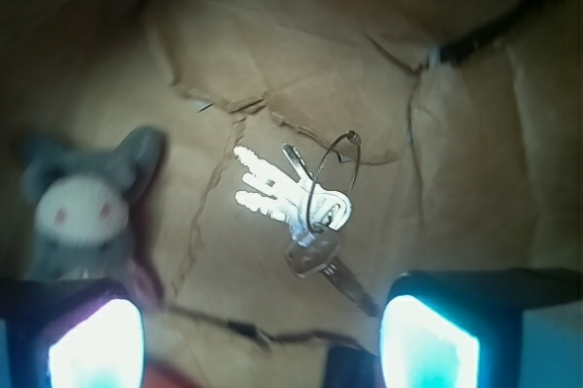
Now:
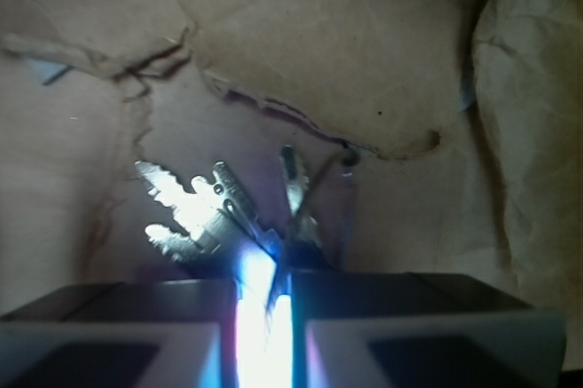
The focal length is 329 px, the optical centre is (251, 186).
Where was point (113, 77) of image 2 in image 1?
[231, 112]
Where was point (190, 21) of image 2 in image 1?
[268, 88]
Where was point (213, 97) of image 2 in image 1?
[274, 124]
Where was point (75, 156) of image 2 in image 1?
[209, 145]
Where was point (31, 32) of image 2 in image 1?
[197, 87]
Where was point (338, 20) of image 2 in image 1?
[341, 91]
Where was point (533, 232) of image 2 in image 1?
[436, 207]
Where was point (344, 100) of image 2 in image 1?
[340, 131]
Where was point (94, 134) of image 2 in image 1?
[218, 135]
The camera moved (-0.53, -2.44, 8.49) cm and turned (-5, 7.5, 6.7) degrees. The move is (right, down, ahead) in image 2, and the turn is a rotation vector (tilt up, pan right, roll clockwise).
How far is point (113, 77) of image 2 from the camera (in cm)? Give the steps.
Same point in image 1: (231, 112)
Lens distortion: small
Without the rotation = (231, 112) rotated by (5, -7.5, -6.7) degrees = (176, 85)
Shift in x = 176 - 113 = 63 px
Pixels from centre = 176 - 251 = -75 px
Depth = (focal length × move right - pixels from centre × move ahead) / shift = (329 × (-0.53) - (-75) × 8.49) / 63 = (-174.37 - (-636.75)) / 63 = 462.38 / 63 = 7.3 cm
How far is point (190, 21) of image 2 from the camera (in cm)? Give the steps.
Same point in image 1: (268, 88)
Lens distortion: small
Without the rotation = (268, 88) rotated by (5, -7.5, -6.7) degrees = (211, 57)
Shift in y = 57 - 21 = 36 px
Pixels from centre = 57 - 186 = -129 px
Depth = (focal length × move down - pixels from centre × move ahead) / shift = (329 × (-2.44) - (-129) × 8.49) / 36 = (-802.76 - (-1095.21)) / 36 = 292.45 / 36 = 8.1 cm
